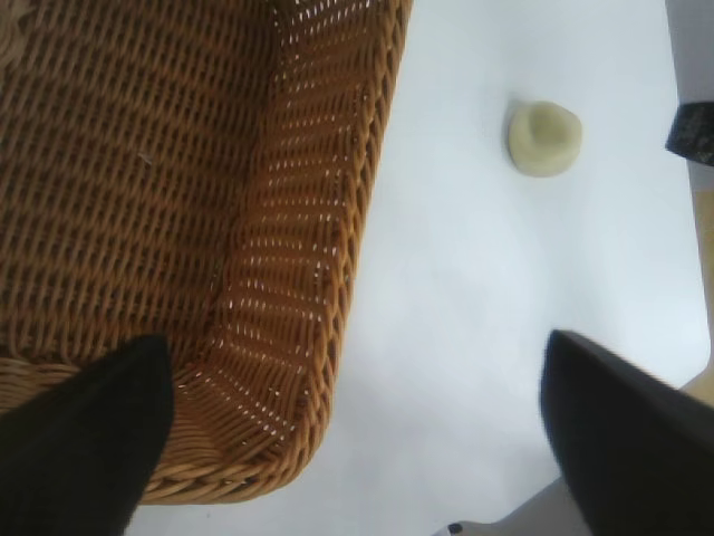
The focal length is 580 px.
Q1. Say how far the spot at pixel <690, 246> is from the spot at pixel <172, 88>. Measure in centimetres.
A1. My estimate is 60.6 centimetres.

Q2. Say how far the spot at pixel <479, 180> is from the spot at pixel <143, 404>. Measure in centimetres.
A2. My estimate is 37.3 centimetres.

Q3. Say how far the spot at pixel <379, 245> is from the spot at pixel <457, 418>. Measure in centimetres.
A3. My estimate is 15.4 centimetres.

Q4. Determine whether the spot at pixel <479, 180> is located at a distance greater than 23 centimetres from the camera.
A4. yes

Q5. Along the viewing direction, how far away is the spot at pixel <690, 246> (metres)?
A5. It's 0.667 metres away.

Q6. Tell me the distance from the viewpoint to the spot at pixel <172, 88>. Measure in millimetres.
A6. Depth: 292 millimetres.

